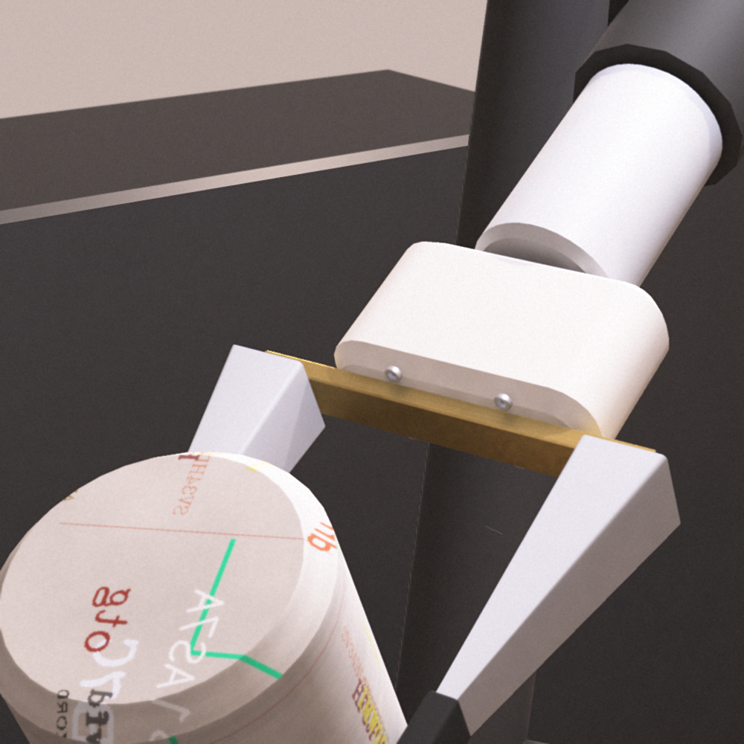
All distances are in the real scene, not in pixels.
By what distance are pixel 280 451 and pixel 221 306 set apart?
58.9 centimetres

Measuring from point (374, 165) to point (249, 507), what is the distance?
76.7 centimetres

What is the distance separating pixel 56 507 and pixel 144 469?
2.2 cm

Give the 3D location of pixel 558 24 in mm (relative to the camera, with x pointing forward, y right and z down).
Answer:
(843, 72, -134)

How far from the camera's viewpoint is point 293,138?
610.3cm

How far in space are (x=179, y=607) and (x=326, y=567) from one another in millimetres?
33

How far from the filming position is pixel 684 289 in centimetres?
150.8

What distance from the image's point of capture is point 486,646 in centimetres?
52.3

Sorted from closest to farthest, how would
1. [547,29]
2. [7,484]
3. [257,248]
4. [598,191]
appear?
1. [598,191]
2. [547,29]
3. [7,484]
4. [257,248]

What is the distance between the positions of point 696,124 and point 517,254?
0.231ft

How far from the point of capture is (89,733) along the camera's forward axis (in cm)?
46.1

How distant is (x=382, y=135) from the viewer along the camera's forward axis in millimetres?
6231

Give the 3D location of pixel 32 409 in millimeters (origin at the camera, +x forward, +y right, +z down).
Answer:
(1106, -172, 19)

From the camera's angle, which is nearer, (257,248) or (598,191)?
(598,191)

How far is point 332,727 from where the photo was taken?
483 mm

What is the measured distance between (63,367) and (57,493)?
2.72 inches

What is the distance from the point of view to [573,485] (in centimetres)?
54.7

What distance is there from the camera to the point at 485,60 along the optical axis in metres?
0.86

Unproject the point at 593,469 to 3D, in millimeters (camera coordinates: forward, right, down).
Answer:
(548, 56, 24)

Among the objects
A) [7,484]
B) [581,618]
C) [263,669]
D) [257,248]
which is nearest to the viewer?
[263,669]

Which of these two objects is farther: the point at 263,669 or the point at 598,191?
the point at 598,191

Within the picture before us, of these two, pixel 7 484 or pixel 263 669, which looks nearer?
pixel 263 669

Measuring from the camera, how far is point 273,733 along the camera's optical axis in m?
0.47
